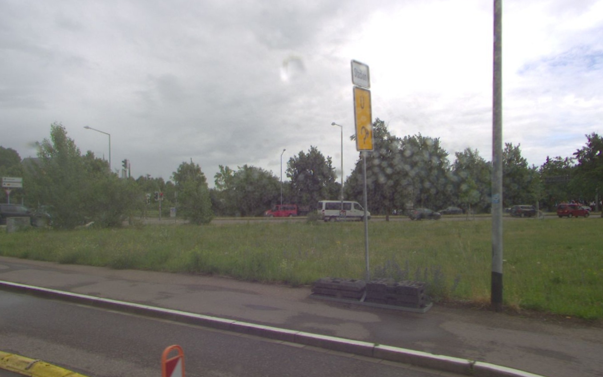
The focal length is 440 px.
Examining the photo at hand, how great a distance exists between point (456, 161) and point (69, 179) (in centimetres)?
6824

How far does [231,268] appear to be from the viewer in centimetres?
917

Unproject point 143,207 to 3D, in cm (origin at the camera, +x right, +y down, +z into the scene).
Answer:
(-1054, 126, 2922)

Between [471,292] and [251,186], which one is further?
[251,186]

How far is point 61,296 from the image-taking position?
7681 mm

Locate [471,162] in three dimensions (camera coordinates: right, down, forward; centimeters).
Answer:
(2985, -432, 7693)

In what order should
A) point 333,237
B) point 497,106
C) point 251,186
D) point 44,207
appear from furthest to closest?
point 251,186 > point 44,207 > point 333,237 > point 497,106

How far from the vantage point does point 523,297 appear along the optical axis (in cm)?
637

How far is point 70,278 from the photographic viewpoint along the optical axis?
906cm

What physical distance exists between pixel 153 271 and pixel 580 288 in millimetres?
8324

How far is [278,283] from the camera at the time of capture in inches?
323

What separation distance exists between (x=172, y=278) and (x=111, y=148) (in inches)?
1840

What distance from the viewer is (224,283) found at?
835 centimetres

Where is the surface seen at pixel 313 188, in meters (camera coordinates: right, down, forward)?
(1.90, -0.06, 70.27)

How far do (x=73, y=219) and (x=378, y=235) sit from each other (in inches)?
687

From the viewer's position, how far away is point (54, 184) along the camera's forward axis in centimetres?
2401

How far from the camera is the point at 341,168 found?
4443 centimetres

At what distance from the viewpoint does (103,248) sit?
12.4m

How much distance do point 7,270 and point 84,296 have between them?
4.35m

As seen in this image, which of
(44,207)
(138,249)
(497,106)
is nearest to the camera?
(497,106)

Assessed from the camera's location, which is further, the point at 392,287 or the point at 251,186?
the point at 251,186

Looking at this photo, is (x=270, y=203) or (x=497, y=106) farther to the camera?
(x=270, y=203)

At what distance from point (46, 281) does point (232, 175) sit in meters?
62.2
